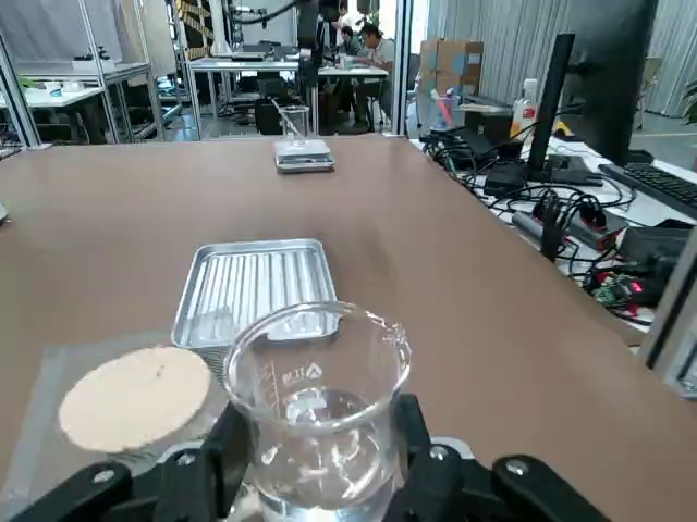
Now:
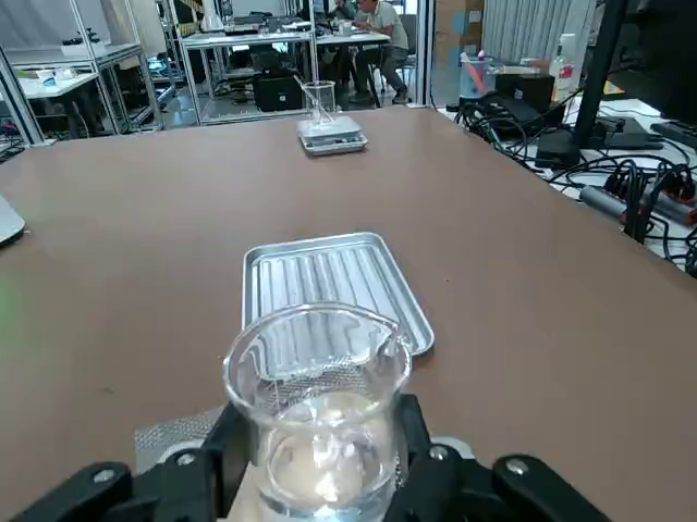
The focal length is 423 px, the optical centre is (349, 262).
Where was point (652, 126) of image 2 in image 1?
[599, 166]
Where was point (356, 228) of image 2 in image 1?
[304, 235]
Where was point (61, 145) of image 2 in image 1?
[56, 149]
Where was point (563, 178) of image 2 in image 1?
[503, 205]
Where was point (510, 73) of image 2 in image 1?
[474, 110]
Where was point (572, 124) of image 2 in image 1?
[526, 159]
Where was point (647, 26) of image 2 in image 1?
[586, 77]
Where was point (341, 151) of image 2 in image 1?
[309, 170]
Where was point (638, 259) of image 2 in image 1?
[544, 275]
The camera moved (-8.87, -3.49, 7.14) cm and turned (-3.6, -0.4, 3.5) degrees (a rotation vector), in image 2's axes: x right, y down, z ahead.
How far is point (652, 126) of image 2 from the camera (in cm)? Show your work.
Same point in image 1: (599, 166)
Lens distortion: small
With the camera's turn undone = (599, 166) rotated by (3.6, 0.4, -3.5) degrees = (600, 122)
Disparity in x = 600 - 652 = -52 px
Pixels from centre = 600 - 349 = 251 px
Depth = (focal length * move right - pixels from centre * move ahead) / disparity = (423 * (-8.87) - 251 * 7.14) / (-52) = (-3752.01 - 1792.14) / (-52) = -5544.15 / (-52) = 106.6 cm
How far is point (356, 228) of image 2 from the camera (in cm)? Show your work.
Same point in image 1: (304, 235)
Lens distortion: small
With the camera's turn undone = (304, 235) rotated by (3.6, 0.4, -3.5) degrees = (304, 211)
Disparity in x = 304 - 356 = -52 px
Pixels from centre = 304 - 349 = -45 px
Depth = (focal length * move right - pixels from centre * move ahead) / disparity = (423 * (-8.87) - (-45) * 7.14) / (-52) = (-3752.01 - (-321.3)) / (-52) = -3430.71 / (-52) = 66.0 cm
